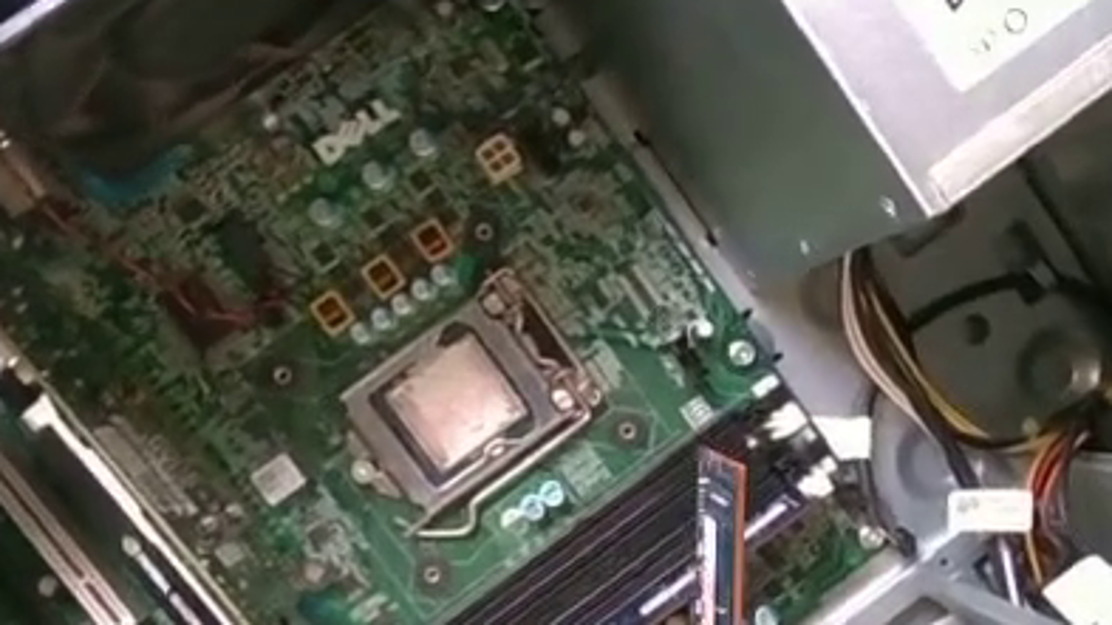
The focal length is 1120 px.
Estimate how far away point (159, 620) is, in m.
0.34
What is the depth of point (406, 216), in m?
0.34
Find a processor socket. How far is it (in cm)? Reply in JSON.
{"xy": [490, 388], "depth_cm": 34.1}
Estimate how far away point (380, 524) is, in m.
0.34
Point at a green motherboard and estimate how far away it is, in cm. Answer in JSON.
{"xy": [397, 326], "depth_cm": 34.1}
